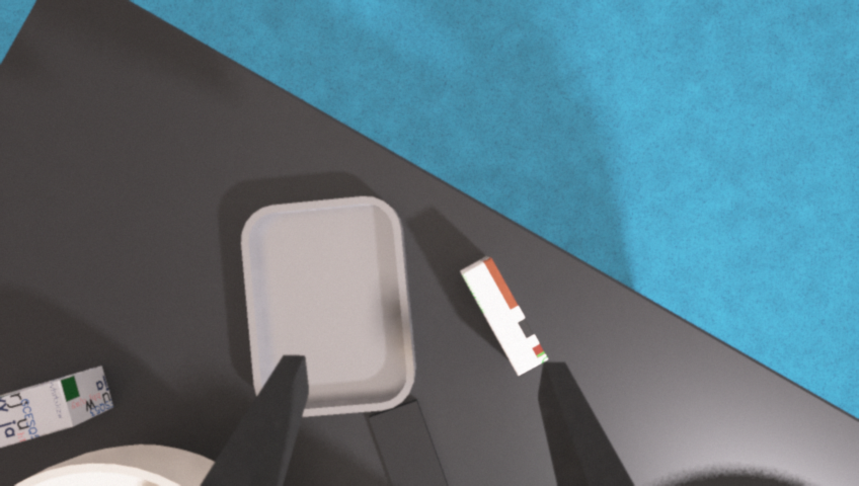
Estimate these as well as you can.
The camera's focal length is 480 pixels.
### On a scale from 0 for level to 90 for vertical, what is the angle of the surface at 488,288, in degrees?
0 degrees

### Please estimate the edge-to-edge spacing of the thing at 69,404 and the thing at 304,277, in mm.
93 mm

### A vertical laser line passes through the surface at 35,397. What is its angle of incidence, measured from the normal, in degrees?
0 degrees

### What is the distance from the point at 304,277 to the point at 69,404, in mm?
139 mm

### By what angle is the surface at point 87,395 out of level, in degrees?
90 degrees

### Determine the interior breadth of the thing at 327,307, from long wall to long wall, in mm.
82 mm

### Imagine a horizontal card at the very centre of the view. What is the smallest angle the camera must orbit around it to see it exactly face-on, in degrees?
2 degrees

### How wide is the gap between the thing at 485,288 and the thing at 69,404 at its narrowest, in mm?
222 mm

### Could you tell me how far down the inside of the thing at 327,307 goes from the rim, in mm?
11 mm

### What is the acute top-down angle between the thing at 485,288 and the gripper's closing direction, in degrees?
59 degrees

